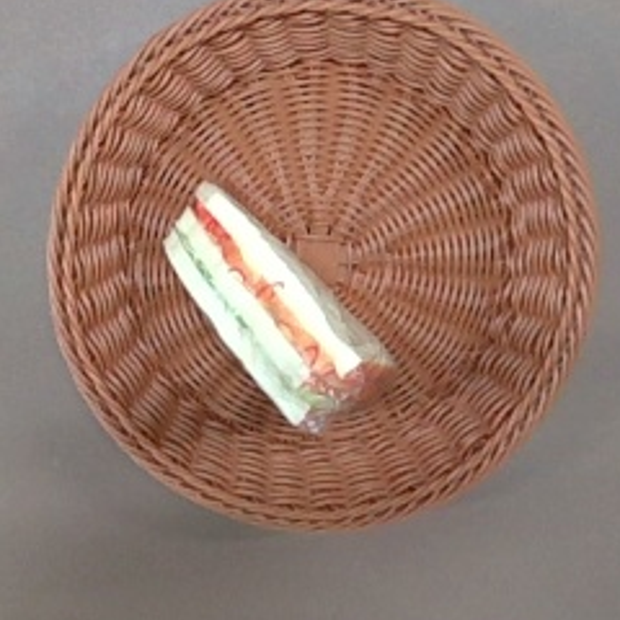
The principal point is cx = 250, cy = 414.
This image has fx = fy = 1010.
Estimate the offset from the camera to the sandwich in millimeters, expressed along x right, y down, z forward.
[12, -53, 493]
